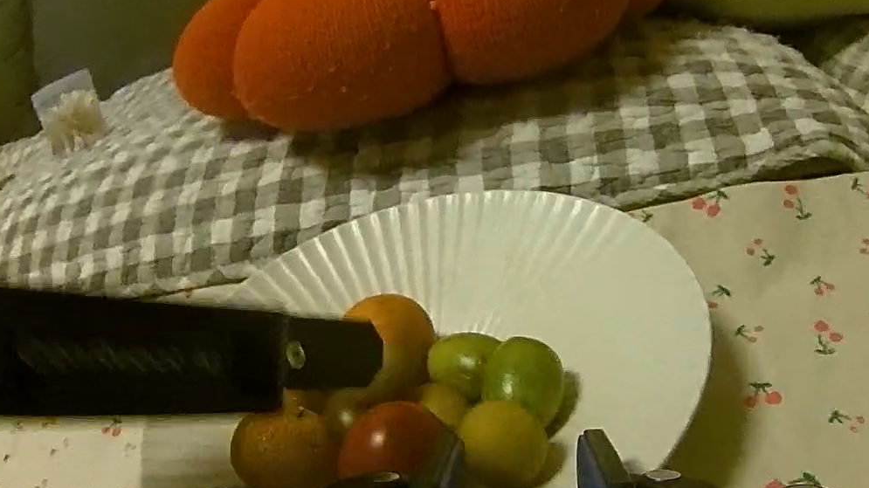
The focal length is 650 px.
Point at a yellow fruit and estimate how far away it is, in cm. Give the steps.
Position in the image: (503, 443)
Edges: (474, 407), (535, 486)
Size in pixels = √((535 − 474)² + (486 − 407)²) = 100 px
True size ≈ 3.0 cm
Distance from the camera = focal length × true size ÷ size in pixels = 650 × 3.0 ÷ 100 = 19.5 cm
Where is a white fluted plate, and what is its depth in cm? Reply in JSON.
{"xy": [591, 247], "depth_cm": 26.0}
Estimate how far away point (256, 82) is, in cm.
32.6
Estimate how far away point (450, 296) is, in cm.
28.2
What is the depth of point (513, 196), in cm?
28.9
